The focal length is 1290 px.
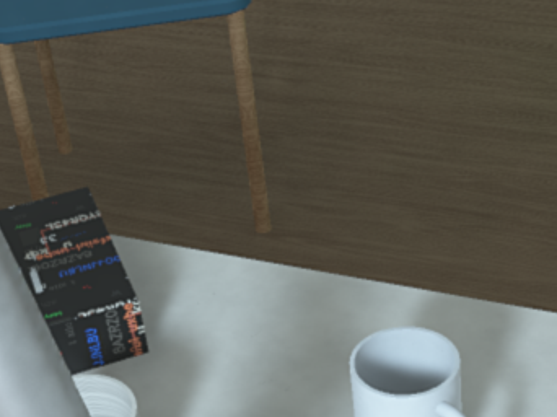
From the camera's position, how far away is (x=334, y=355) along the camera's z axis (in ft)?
3.369

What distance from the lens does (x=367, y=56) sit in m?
2.850

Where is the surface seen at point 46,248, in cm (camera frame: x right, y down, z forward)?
(-19.8, 3.4, 109.7)

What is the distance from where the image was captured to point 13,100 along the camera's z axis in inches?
83.78

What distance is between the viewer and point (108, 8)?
2.075m

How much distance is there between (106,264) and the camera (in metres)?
1.067

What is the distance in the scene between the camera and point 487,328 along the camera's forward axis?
1037mm

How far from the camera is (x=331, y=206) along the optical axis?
2.365m

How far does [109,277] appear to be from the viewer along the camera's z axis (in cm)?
105.1

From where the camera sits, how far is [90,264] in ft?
3.510
